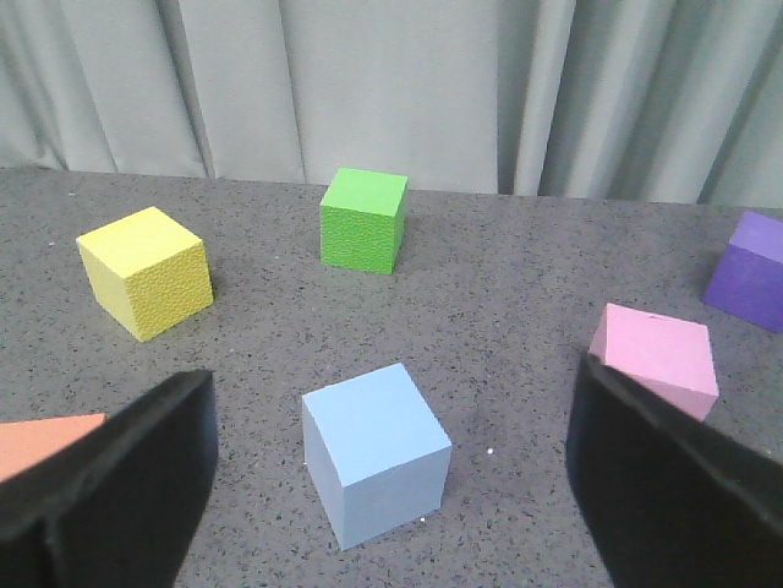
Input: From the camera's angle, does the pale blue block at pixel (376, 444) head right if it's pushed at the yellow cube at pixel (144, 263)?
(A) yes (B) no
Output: B
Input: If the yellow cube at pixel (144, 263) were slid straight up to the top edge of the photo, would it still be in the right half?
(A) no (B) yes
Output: A
